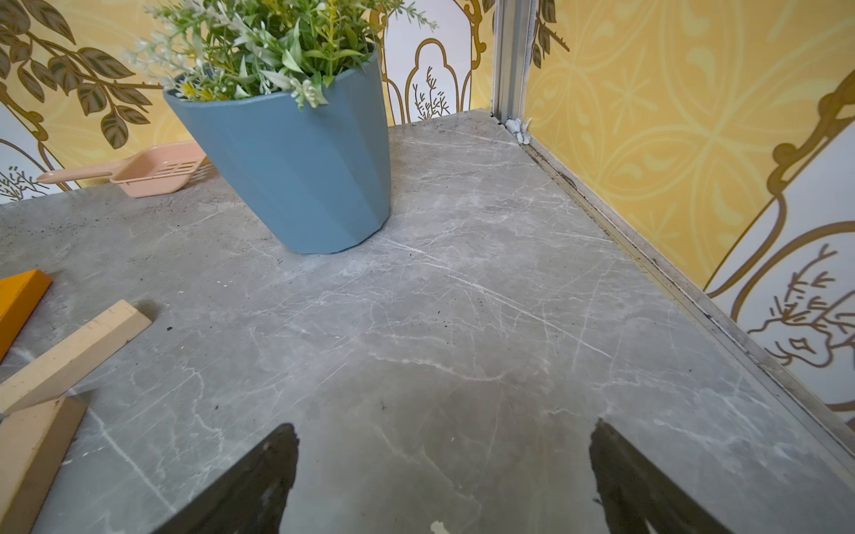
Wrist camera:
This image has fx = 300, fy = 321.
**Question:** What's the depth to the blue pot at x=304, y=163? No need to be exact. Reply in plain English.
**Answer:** Around 0.19 metres.

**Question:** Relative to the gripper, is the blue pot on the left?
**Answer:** yes

